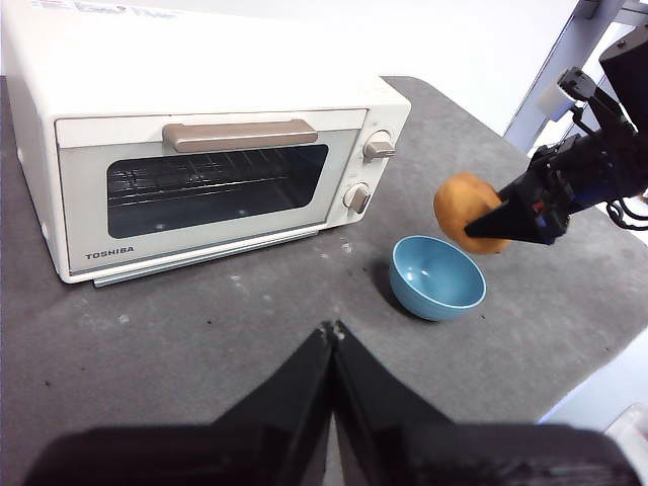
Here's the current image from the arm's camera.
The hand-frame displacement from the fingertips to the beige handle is 0.057 meters to the left, 0.021 meters up and 0.300 meters forward.
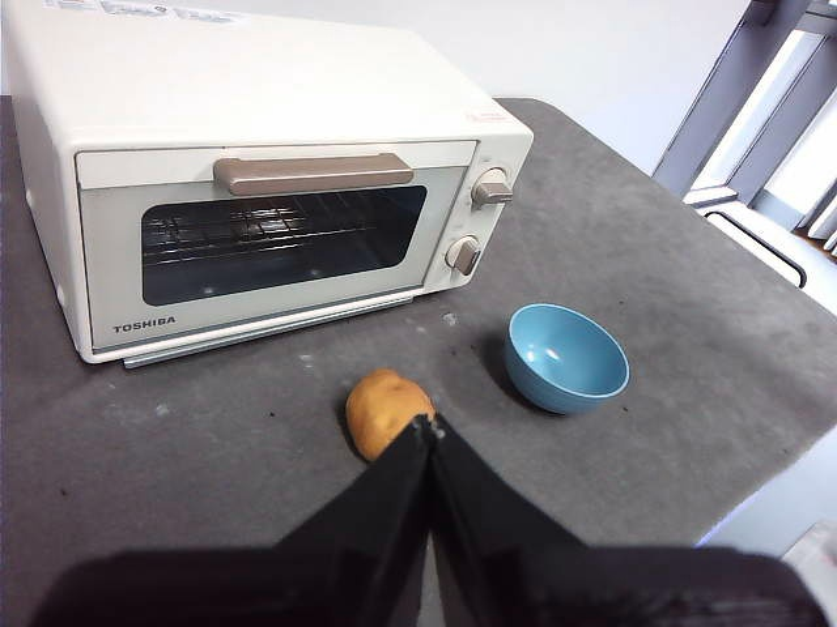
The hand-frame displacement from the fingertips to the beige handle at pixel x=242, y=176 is 0.113 meters to the left, 0.023 meters up and 0.259 meters forward.
